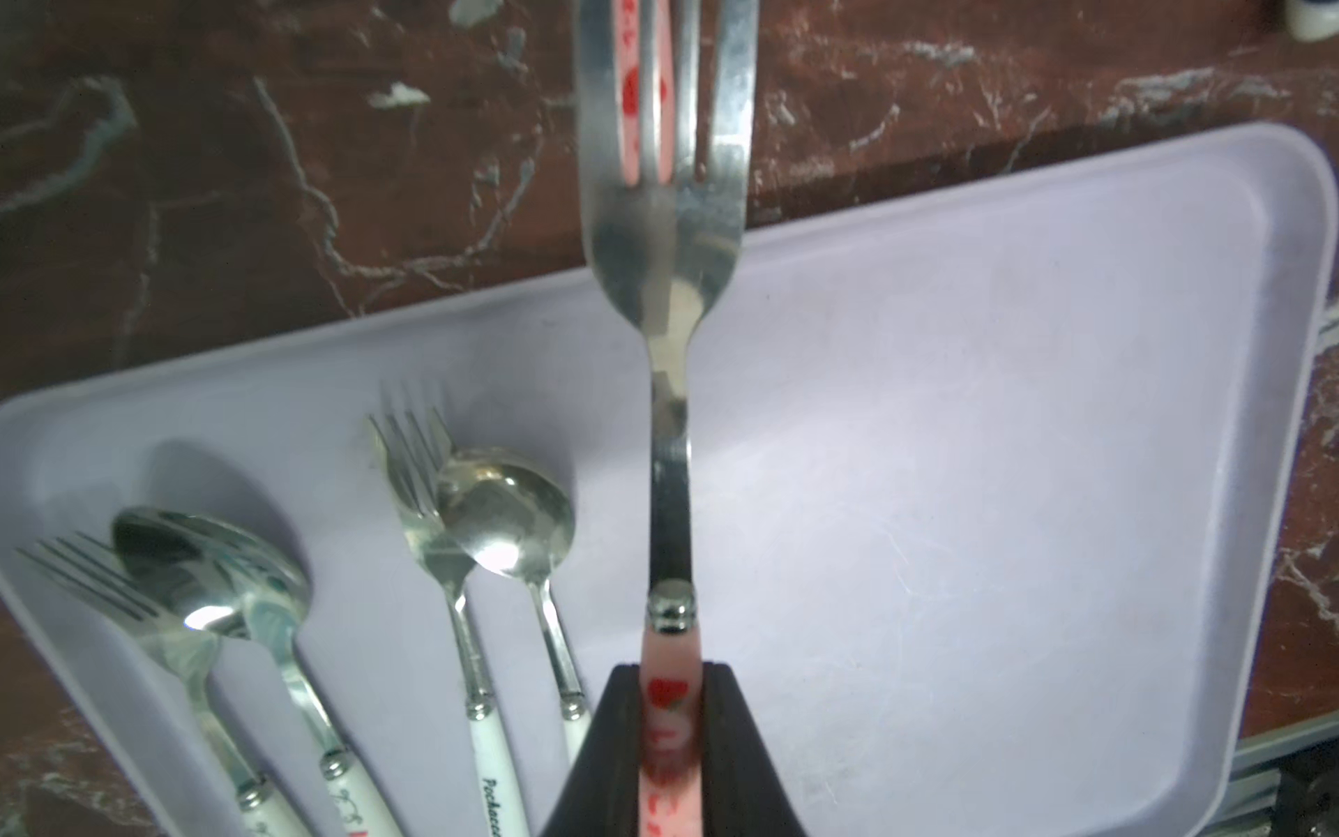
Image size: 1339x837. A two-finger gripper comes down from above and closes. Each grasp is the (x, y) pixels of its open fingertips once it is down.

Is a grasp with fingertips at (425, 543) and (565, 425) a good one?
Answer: Yes

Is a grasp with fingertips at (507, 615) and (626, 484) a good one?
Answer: No

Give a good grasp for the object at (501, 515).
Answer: [[451, 570], [583, 440]]

